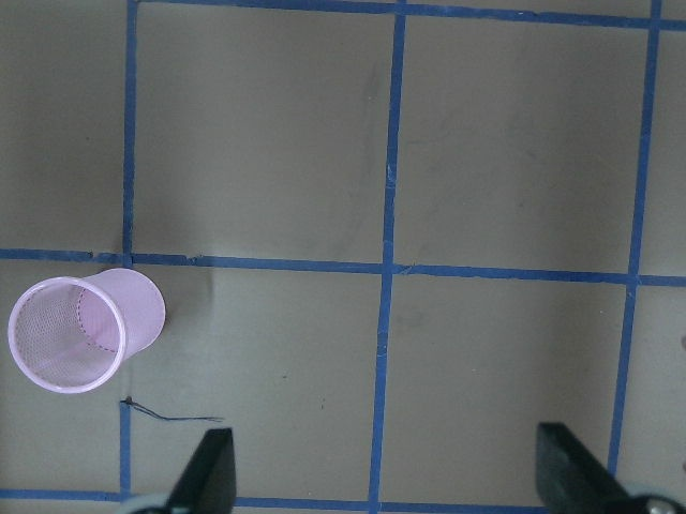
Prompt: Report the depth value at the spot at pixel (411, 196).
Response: around 18.5 inches

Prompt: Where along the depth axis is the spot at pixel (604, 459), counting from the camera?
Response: around 19.5 inches

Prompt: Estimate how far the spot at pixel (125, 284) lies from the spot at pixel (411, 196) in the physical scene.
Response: around 10.4 inches

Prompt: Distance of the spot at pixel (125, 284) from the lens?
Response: around 16.7 inches

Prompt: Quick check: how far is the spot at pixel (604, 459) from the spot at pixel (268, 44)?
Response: around 20.3 inches

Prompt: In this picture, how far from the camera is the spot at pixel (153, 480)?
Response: around 19.3 inches

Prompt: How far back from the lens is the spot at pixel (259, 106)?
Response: around 18.1 inches

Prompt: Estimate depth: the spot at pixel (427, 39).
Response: around 18.0 inches

